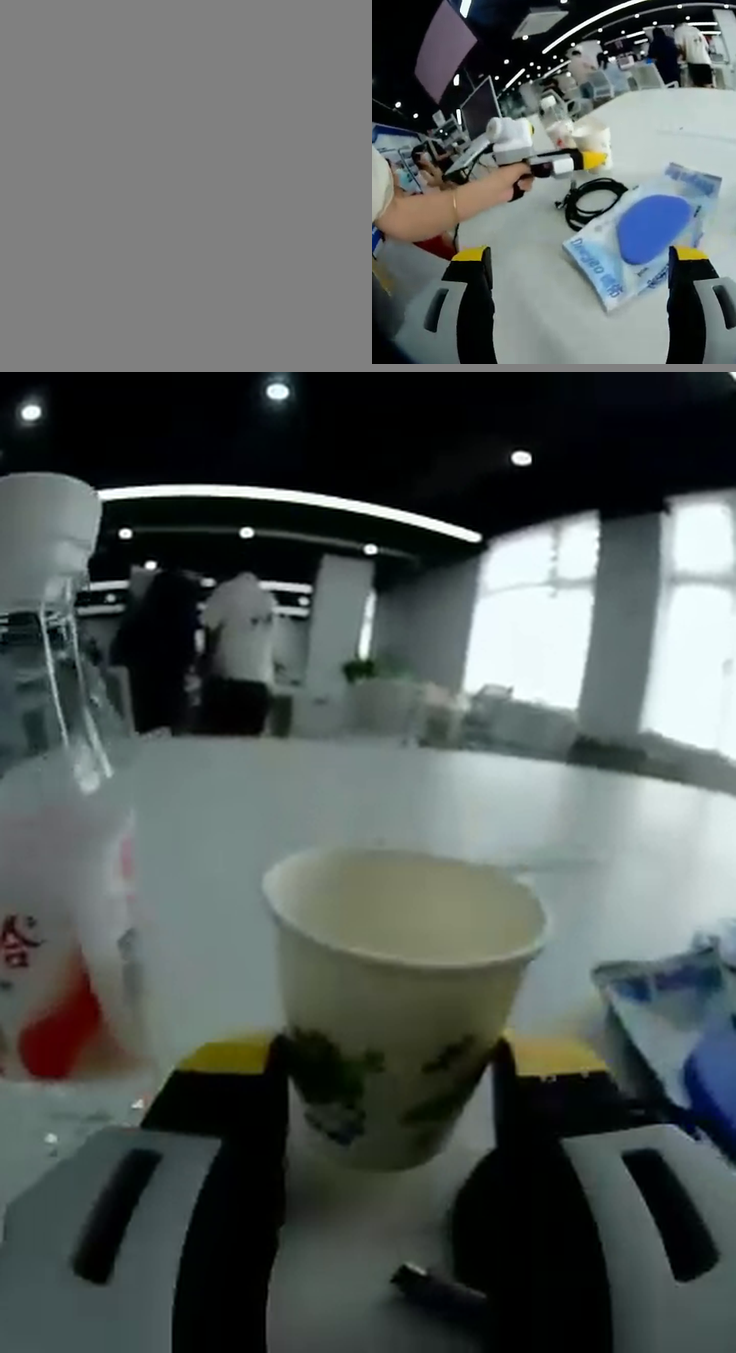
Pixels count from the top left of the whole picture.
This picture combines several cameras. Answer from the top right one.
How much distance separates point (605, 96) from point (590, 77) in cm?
44.7

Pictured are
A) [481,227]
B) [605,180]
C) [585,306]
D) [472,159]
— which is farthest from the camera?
[472,159]

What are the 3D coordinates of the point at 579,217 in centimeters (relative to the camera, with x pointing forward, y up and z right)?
(24.1, -5.5, 3.8)

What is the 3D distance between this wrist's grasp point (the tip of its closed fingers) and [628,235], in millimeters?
69

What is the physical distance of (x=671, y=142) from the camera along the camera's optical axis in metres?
0.273

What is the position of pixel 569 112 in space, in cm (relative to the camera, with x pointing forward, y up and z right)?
(253.1, 117.1, 23.6)

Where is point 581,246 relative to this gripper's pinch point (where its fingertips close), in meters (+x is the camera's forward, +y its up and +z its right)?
(0.054, -0.025, 0.001)

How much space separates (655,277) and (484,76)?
520.2cm

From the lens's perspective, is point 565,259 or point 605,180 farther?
point 605,180

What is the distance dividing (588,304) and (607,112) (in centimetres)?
70.9

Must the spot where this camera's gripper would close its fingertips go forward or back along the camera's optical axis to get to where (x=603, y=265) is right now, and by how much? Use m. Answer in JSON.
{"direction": "forward", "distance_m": 0.026}

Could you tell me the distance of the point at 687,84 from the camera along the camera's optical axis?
4.609 ft

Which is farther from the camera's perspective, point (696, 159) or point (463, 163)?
point (463, 163)

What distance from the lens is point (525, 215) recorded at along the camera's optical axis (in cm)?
32.6

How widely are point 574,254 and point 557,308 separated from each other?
0.073 metres

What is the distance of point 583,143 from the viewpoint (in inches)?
10.30

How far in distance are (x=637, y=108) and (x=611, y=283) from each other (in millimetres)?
639

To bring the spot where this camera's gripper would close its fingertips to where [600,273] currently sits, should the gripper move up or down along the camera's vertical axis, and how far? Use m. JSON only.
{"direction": "down", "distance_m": 0.042}

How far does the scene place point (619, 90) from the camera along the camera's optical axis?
7.471ft

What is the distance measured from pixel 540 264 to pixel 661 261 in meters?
0.160

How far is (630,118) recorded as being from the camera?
479 mm

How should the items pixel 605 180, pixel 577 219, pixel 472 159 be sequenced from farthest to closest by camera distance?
1. pixel 472 159
2. pixel 605 180
3. pixel 577 219

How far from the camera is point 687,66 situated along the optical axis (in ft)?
3.929

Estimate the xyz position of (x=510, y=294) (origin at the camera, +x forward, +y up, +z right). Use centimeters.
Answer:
(18.7, -16.3, -7.0)

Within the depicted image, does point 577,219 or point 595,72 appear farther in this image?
point 595,72

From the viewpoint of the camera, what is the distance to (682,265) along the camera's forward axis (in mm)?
56

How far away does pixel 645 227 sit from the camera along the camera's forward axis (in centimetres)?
16.2
